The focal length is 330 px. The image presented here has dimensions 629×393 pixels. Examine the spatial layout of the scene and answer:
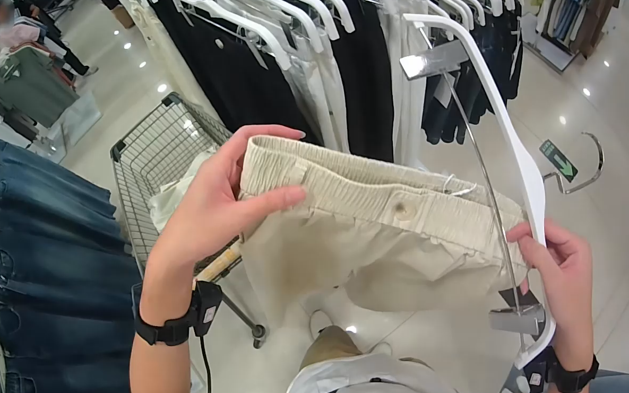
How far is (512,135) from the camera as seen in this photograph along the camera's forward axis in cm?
25.7

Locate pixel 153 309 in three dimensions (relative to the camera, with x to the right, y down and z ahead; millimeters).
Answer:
(-159, 107, 279)

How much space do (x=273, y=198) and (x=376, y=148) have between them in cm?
54.0

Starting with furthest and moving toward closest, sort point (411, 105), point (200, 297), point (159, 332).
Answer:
point (411, 105) → point (200, 297) → point (159, 332)

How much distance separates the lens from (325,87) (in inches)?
20.70

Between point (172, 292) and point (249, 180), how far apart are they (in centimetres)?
13.3

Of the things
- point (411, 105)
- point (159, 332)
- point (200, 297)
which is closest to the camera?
point (159, 332)

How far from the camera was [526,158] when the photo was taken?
0.839 feet

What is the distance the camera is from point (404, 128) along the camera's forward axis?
32.59 inches

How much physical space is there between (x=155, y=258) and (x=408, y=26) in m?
0.58

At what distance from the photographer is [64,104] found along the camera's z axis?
6.935 ft

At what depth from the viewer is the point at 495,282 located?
297 millimetres

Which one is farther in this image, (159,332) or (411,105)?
(411,105)

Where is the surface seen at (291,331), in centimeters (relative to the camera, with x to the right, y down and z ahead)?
(-10.4, 62.6, 142.1)

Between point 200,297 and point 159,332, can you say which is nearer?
point 159,332

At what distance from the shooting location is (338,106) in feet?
1.84

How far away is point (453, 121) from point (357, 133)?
0.46m

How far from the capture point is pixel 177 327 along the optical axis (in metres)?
0.31

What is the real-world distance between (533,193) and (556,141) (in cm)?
243.8

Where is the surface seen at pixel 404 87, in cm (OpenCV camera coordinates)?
(19.7, -24.6, 67.6)

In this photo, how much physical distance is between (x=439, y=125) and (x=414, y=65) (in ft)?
2.56

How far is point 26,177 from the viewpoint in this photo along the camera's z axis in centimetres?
107.2
